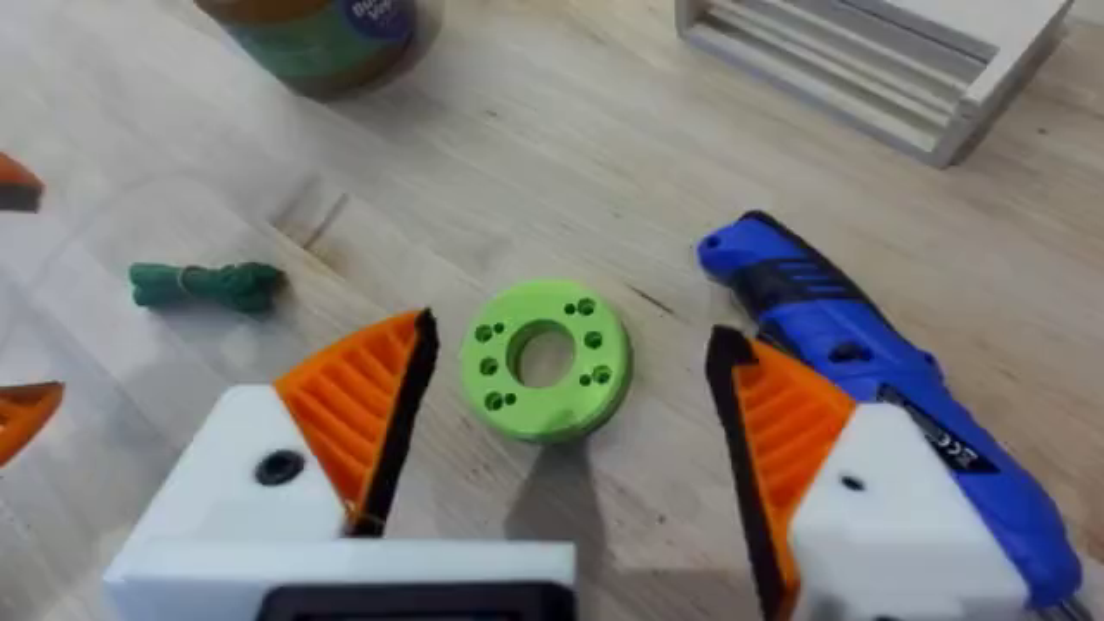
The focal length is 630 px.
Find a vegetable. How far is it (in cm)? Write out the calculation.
Pixel: (206, 283)
Edge pixels: (135, 288), (280, 288)
Span in the image = 280 − 135 = 145 px
True span ≈ 9.1 cm
Distance from the camera = focal length × true span / span in the image = 630 × 9.1 / 145 = 39.5 cm
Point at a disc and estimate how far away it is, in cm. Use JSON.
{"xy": [544, 361], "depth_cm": 34.6}
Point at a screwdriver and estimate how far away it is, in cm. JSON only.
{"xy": [880, 373], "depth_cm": 27.1}
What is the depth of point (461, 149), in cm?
41.6
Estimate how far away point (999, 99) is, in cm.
33.2
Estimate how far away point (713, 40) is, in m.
0.396
